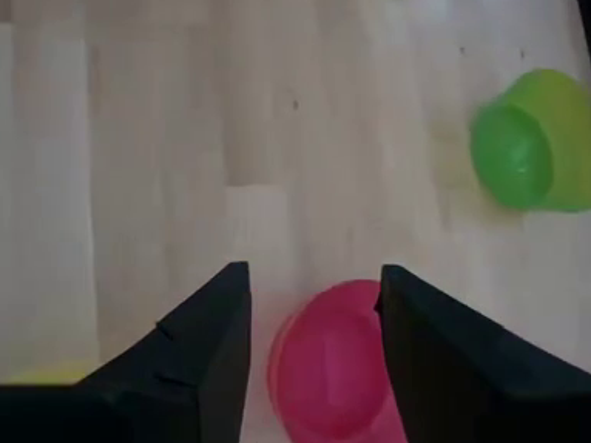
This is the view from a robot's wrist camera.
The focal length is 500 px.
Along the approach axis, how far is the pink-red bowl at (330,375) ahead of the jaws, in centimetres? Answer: 18.3 cm
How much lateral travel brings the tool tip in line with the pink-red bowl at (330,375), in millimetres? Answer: right by 38 mm
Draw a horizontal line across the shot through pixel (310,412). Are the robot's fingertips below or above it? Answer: above
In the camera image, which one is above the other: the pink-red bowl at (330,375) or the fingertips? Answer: the fingertips
